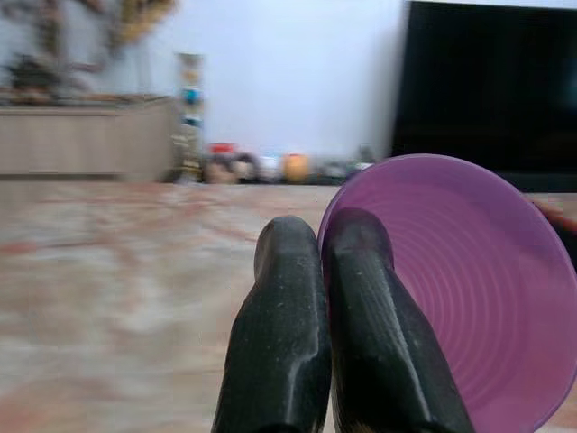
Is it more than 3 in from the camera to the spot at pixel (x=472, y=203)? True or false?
True
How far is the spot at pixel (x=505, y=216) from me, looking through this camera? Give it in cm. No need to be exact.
11 cm
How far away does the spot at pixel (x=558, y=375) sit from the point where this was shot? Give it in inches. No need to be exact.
3 in
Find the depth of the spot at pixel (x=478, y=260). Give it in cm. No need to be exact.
12 cm
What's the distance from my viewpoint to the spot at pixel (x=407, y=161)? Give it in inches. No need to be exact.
4 in
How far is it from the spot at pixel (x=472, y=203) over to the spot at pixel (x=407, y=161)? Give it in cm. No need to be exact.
3 cm
